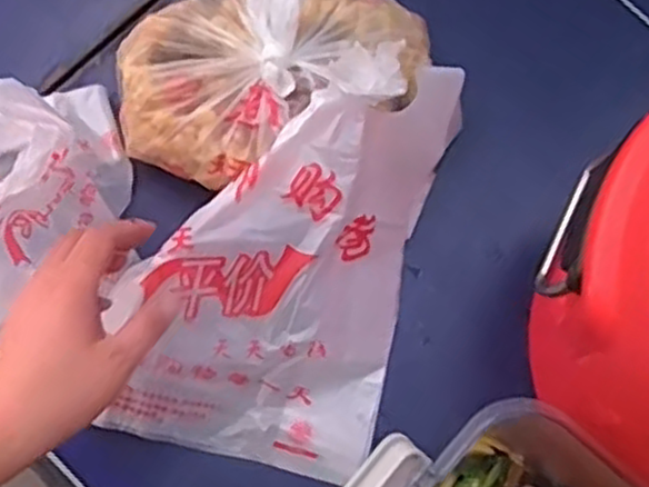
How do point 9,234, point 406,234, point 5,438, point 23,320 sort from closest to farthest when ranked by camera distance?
point 5,438, point 23,320, point 9,234, point 406,234

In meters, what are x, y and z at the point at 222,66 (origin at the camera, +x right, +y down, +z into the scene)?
(-0.073, -0.128, 0.590)

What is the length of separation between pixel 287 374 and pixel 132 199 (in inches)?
7.44

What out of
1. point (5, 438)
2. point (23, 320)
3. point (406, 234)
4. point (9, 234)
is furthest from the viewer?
point (406, 234)

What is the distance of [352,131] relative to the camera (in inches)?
22.00

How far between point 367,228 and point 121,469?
1.013 feet

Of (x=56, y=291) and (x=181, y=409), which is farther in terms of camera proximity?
(x=181, y=409)

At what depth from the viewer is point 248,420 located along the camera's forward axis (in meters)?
0.601

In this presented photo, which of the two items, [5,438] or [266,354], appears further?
[266,354]

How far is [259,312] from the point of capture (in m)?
0.583

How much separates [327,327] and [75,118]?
244 millimetres

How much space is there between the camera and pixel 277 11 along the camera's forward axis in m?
0.577

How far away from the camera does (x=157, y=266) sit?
0.567 metres

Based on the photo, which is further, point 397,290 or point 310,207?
point 397,290

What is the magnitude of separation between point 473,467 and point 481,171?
0.239 meters

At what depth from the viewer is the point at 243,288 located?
22.84 inches

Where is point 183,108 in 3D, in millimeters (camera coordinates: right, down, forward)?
(-100, -97, 589)

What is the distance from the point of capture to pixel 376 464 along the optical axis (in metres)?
0.421

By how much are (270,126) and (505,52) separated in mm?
236

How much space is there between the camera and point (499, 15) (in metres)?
0.700

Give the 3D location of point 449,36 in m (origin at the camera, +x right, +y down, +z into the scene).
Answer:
(0.109, -0.180, 0.697)

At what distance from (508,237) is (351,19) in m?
0.209

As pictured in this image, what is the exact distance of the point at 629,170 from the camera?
0.417m
